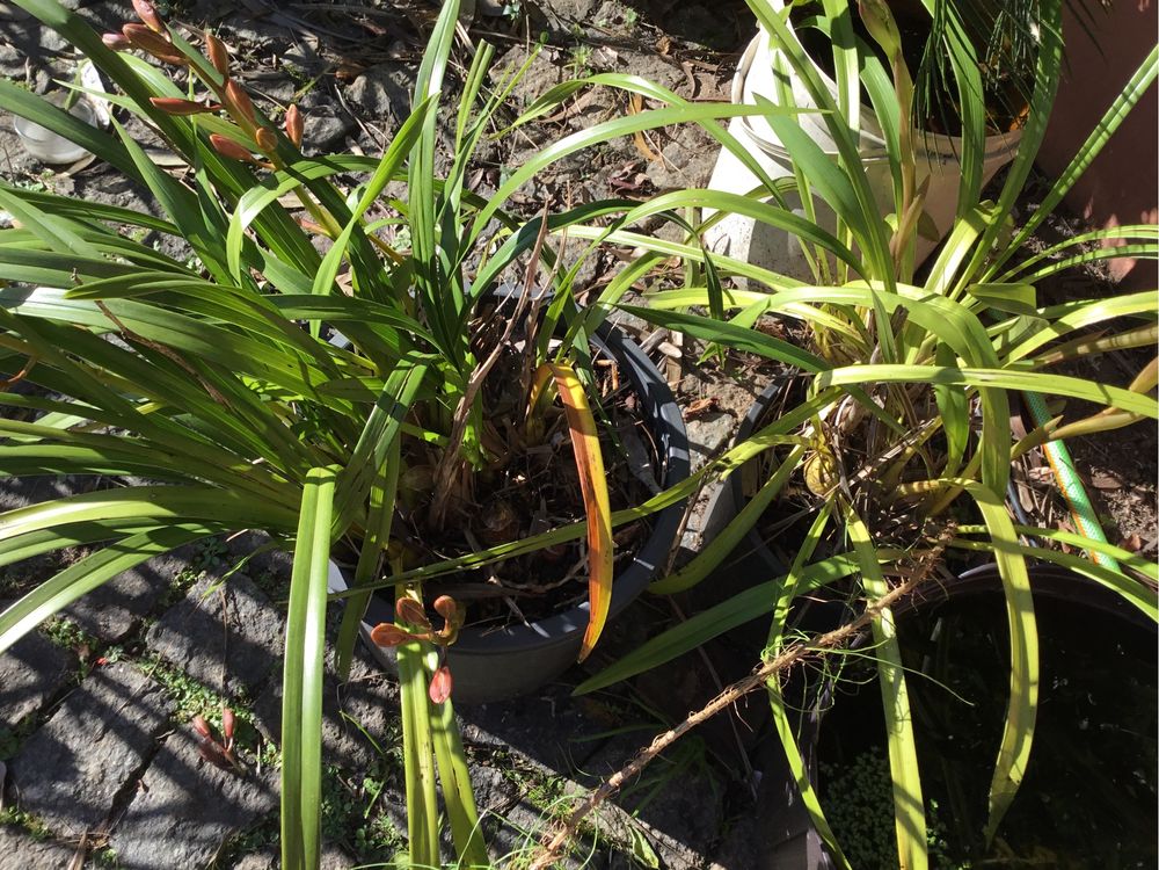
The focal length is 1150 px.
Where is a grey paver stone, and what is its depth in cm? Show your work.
Position in the image: (89, 748)
Endpoints: (37, 814), (146, 679)
Span in pixels = sqrt((146 - 37)^2 + (814 - 679)^2) = 174 px
Real span: about 15.1 cm
Depth = focal length * real span / span in pixels = 1150 * 15.1 / 174 = 99.8 cm
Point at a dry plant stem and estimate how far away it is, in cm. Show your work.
Position in the image: (474, 388)
Endpoints: (432, 524), (546, 207)
Span in pixels = sqrt((546 - 432)^2 + (524 - 207)^2) = 337 px
Real span: about 22.9 cm
Depth = focal length * real span / span in pixels = 1150 * 22.9 / 337 = 78.1 cm
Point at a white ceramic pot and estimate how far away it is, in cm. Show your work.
Position in the image: (781, 167)
Endpoints: (716, 162), (1004, 165)
Span in pixels = sqrt((1004 - 716)^2 + (165 - 162)^2) = 288 px
Real span: about 26.1 cm
Depth = focal length * real span / span in pixels = 1150 * 26.1 / 288 = 104.2 cm
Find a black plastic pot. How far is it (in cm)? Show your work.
Position in the image: (565, 630)
Endpoints: (471, 703), (676, 404)
Span in pixels = sqrt((676 - 471)^2 + (703 - 404)^2) = 363 px
Real span: about 27.7 cm
Depth = focal length * real span / span in pixels = 1150 * 27.7 / 363 = 87.8 cm
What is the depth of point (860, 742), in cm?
84.2
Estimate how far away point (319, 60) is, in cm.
137.8
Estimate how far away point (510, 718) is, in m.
1.022
